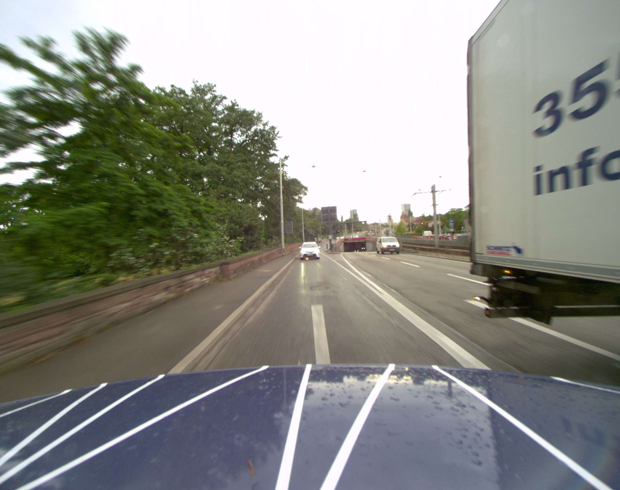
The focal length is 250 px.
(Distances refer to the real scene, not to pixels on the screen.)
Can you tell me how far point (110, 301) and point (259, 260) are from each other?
1149 centimetres

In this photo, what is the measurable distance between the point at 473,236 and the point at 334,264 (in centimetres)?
1287

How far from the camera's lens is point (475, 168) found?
304cm

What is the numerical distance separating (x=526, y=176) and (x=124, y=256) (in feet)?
31.6

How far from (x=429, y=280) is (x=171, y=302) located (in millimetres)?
8006

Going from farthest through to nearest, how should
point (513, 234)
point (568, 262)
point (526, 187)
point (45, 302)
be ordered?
point (45, 302), point (513, 234), point (526, 187), point (568, 262)

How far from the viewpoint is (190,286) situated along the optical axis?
7.41 meters

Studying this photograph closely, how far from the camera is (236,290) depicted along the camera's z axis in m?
8.03

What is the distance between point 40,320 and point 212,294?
4.43m

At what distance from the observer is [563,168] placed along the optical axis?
77.6 inches

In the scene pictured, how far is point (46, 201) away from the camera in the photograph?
9234 mm

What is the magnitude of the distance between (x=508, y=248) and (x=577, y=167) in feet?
3.18

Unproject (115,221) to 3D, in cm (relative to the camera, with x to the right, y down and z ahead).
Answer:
(-699, -84, 877)

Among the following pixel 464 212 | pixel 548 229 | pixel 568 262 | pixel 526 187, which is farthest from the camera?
pixel 464 212

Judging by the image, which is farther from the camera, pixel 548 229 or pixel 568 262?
pixel 548 229

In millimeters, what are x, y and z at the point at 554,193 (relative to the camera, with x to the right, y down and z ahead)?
(2044, -432, 2053)

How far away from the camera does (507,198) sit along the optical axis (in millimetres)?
2562

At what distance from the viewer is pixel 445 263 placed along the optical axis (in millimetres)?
3894

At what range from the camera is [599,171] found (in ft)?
5.68

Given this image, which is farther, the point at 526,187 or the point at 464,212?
the point at 464,212

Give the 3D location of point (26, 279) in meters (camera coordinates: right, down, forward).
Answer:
(-5.46, 0.66, 4.71)

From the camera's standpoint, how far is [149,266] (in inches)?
332
